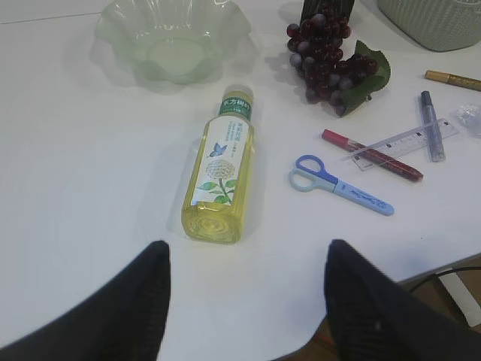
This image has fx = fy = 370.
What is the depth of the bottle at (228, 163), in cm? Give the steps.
Real span ≈ 5.8 cm
Edge pixels: (196, 159), (251, 167)
Apparent span = √((251 − 196)² + (167 − 159)²) = 56 px
Depth = focal length × real span ÷ apparent span = 370 × 5.8 ÷ 56 = 38.3 cm
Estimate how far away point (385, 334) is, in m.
0.07
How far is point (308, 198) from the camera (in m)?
0.43
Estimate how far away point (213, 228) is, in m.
0.36
